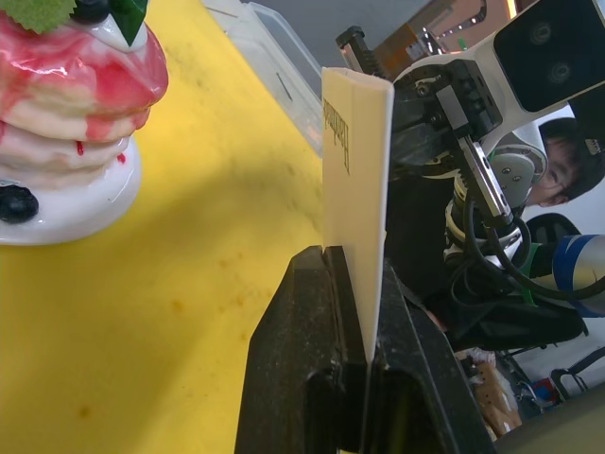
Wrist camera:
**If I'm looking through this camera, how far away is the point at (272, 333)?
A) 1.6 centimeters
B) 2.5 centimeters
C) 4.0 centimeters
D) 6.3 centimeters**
D

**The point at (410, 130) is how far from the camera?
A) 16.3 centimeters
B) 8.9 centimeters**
A

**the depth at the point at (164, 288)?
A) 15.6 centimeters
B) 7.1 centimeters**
A

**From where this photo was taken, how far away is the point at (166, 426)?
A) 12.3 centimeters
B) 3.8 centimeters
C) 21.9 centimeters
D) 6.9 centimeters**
A

